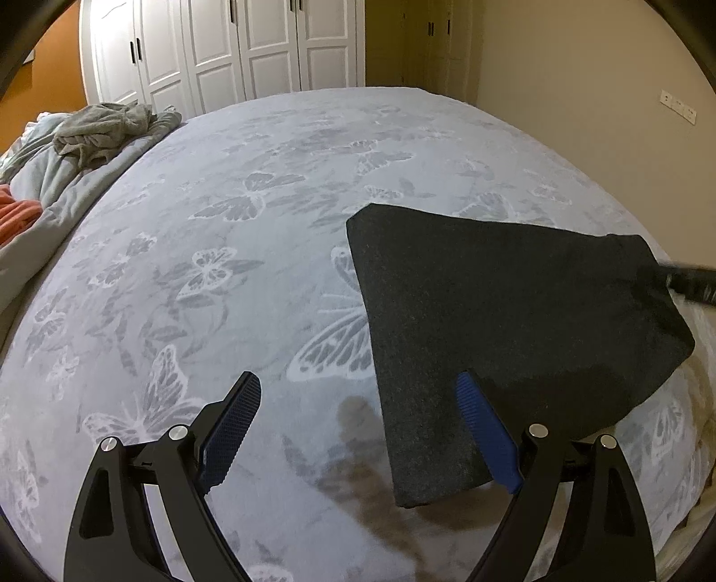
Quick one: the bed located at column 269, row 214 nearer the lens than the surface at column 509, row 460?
nope
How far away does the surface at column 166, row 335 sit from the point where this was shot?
about 19.3 cm
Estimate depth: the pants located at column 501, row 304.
about 18.1 cm
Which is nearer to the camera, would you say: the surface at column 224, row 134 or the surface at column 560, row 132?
the surface at column 224, row 134
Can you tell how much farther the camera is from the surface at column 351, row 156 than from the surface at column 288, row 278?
about 18.5 cm
